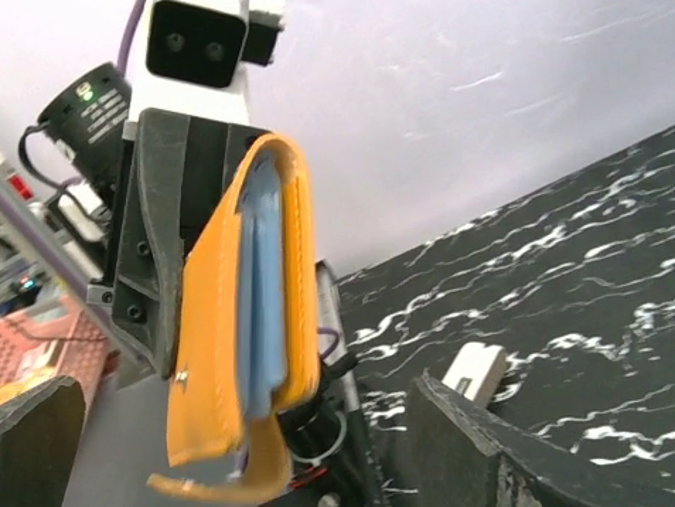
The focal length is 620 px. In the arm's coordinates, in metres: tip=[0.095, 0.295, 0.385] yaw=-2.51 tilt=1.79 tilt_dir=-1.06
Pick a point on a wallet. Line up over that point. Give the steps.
Wallet: pixel (248, 366)
Going straight down, the gripper lands at: (240, 387)
Error right in the picture ≈ 0.004 m
Error up in the picture ≈ 0.003 m
Picture right, in the arm's axes = (cos(yaw), sin(yaw)) = (cos(-2.51), sin(-2.51)) = (-0.807, -0.590)
Picture up, in the arm's axes = (-sin(yaw), cos(yaw)) = (0.590, -0.807)
Move = error right * picture right + error up * picture up = 0.004 * (-0.807, -0.590) + 0.003 * (0.590, -0.807) = (-0.001, -0.005) m
Goal = tip + move = (0.095, 0.295) + (-0.001, -0.005) = (0.094, 0.290) m
Length of the move = sqrt((-0.001)^2 + (-0.005)^2) = 0.005 m
Already lined up (within 0.02 m)? 0.005 < 0.02, so yes
